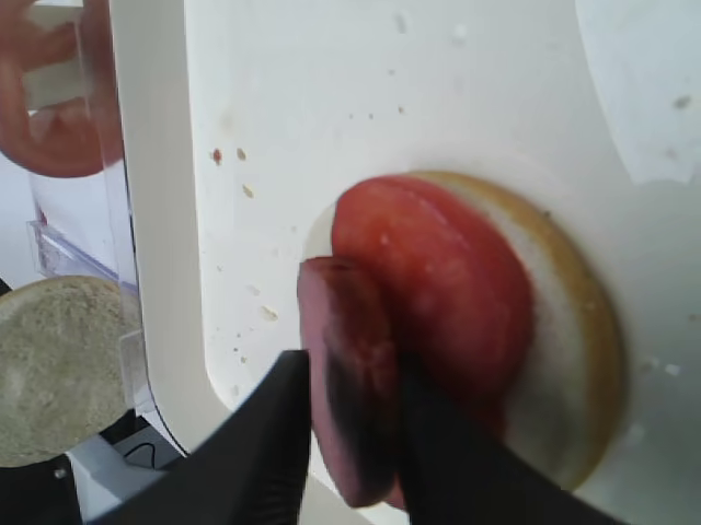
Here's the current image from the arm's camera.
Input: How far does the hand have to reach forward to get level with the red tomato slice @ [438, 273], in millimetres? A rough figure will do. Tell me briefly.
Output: The red tomato slice @ [438, 273]: 8 mm.
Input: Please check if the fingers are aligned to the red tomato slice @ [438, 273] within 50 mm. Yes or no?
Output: yes
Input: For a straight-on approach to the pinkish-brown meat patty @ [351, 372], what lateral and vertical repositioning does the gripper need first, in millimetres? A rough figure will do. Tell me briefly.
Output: About 0 mm to the left and 13 mm up.
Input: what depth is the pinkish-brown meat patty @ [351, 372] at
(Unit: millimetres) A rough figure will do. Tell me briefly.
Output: That's 105 mm.
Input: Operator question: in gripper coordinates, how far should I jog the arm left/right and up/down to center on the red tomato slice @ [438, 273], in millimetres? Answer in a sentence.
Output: Move the gripper 19 mm to the right and 26 mm up.
